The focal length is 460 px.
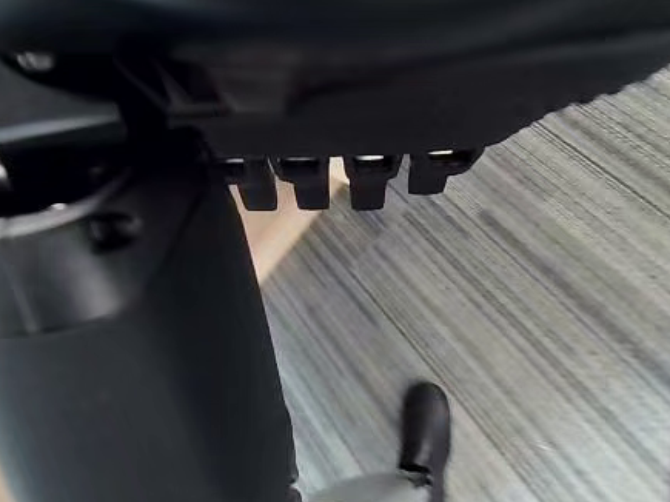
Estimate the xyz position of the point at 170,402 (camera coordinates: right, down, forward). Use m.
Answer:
(-0.021, 0.020, 0.059)

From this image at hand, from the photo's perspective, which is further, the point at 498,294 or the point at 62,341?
the point at 498,294

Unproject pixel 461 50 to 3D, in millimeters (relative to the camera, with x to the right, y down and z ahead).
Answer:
(13, -21, 51)

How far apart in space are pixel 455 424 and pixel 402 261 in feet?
0.789

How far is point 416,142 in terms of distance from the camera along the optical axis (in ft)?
0.261

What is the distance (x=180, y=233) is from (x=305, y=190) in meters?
0.070

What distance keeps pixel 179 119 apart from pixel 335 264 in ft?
2.331

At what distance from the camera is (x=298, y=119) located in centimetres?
6.5

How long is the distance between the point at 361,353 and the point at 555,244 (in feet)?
1.032

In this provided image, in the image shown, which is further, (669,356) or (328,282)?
(328,282)

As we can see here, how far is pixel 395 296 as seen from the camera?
70.4 centimetres

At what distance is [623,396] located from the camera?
53.4 cm

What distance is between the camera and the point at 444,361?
65.0 centimetres

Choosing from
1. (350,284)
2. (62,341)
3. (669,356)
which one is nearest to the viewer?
(62,341)

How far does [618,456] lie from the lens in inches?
20.74

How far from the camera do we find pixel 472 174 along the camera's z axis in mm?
668

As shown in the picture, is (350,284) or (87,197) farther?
(350,284)

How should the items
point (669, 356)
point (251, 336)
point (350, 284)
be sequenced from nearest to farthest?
point (251, 336), point (669, 356), point (350, 284)

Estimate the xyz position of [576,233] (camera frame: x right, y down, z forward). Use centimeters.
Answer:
(29.7, -2.1, 58.5)

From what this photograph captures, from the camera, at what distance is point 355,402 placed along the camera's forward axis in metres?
0.715

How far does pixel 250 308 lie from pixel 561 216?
0.604 metres

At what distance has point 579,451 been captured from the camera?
1.795ft
